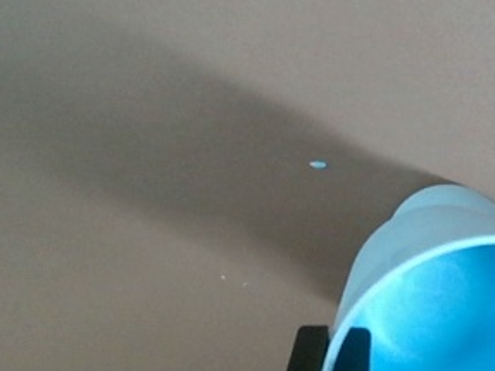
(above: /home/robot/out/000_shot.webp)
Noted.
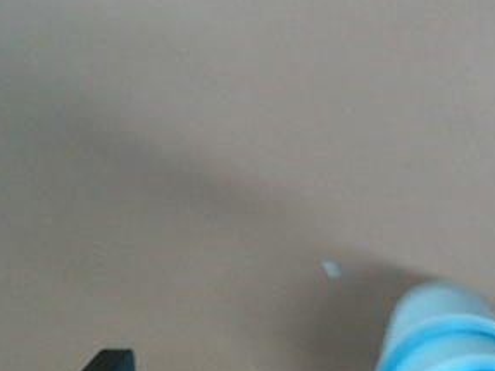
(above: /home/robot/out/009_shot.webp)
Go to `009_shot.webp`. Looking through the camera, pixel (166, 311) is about 39.7 cm away.
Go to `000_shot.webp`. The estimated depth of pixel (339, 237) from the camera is 32.1 cm.
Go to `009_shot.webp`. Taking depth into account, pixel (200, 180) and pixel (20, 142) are 10.2 cm apart.
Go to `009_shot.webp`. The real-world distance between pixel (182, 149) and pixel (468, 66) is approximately 16.2 cm.
